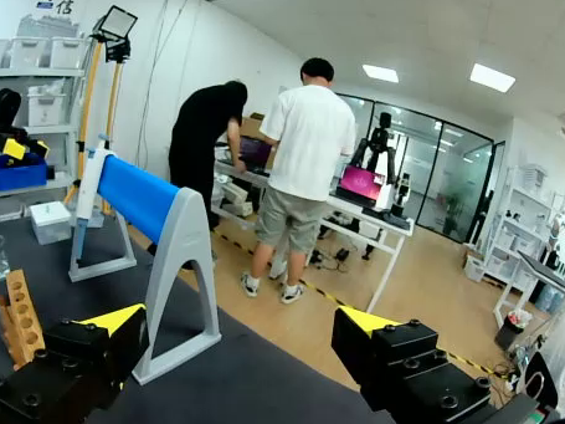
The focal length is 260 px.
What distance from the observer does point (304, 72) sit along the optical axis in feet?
4.53

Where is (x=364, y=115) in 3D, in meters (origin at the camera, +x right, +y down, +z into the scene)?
(1.850, -2.101, 5.306)

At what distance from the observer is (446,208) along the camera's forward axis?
15.390 feet

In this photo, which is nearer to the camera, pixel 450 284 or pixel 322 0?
pixel 322 0

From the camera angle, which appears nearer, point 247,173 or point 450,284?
point 247,173

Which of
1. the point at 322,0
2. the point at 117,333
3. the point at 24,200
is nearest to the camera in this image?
the point at 117,333

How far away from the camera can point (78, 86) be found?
1.36m

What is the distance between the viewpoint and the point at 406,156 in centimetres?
501.5

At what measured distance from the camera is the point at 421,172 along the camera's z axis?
4.89 meters

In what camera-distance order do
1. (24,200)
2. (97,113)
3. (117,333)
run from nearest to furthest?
1. (117,333)
2. (24,200)
3. (97,113)

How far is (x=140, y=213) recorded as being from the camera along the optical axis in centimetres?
28.8

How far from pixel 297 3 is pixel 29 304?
10.582 ft

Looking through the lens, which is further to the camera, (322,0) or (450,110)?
(450,110)

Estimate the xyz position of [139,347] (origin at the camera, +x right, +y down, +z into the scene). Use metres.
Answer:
(-0.054, 0.054, 0.082)

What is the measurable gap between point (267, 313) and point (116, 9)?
2.26 meters

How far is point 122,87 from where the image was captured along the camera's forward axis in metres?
1.97

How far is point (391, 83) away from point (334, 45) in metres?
1.62

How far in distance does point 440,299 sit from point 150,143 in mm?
3483

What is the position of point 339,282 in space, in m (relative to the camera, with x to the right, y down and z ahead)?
(0.515, 0.614, 2.222)

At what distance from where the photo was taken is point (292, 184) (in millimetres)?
1458

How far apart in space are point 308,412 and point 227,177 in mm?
3114

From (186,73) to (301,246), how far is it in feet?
7.68

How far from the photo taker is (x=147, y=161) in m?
2.54
